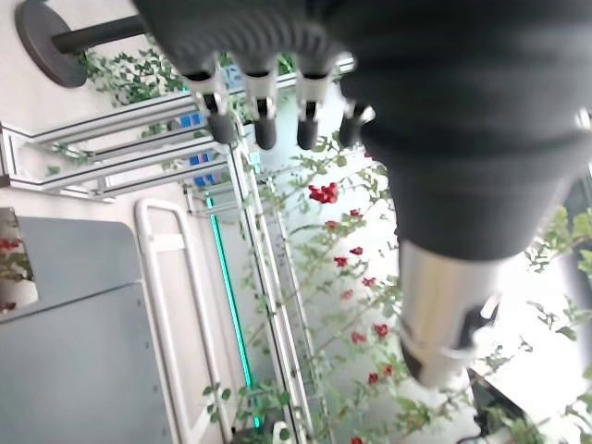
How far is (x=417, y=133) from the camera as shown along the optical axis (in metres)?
0.06

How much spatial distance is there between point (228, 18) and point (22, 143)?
1.26 meters

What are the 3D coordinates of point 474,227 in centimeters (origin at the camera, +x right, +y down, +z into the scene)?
(3.7, -0.2, 6.3)

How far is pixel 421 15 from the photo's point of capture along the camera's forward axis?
0.05m

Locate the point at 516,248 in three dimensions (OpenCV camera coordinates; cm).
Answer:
(4.8, 0.3, 6.6)

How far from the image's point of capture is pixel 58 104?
1135mm

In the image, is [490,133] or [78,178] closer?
[490,133]

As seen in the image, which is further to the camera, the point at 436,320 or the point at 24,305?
the point at 24,305

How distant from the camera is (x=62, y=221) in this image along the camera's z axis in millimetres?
513

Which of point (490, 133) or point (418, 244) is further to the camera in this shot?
point (418, 244)

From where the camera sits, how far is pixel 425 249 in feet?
0.24

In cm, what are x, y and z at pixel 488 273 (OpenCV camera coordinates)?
(4.4, 0.9, 7.0)

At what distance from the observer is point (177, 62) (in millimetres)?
86

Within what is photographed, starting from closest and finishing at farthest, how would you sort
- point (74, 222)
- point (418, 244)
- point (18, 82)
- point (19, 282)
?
point (418, 244), point (19, 282), point (74, 222), point (18, 82)

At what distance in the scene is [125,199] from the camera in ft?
4.94

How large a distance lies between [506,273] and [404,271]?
0.077 feet

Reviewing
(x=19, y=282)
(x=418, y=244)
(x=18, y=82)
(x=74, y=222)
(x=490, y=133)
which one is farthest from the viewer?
(x=18, y=82)

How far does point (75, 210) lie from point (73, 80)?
551mm

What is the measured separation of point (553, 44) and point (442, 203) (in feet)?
0.10

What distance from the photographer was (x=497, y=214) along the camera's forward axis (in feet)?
0.20

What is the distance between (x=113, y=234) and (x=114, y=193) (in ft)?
2.87

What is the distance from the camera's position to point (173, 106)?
1070 millimetres
